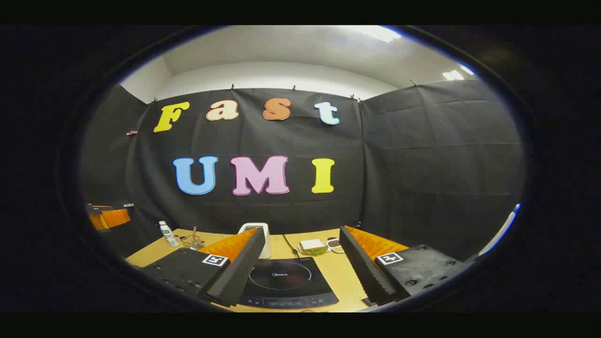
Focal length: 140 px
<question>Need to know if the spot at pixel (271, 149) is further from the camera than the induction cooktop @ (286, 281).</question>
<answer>Yes</answer>
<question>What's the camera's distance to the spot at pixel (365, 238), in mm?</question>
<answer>107 millimeters</answer>
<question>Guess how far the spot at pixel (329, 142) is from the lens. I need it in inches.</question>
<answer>40 inches</answer>
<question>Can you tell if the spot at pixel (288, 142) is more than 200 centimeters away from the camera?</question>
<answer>No</answer>
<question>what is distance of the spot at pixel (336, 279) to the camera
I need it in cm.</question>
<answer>37 centimeters</answer>
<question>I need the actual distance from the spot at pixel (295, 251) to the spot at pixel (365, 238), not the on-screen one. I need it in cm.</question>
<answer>60 centimeters</answer>
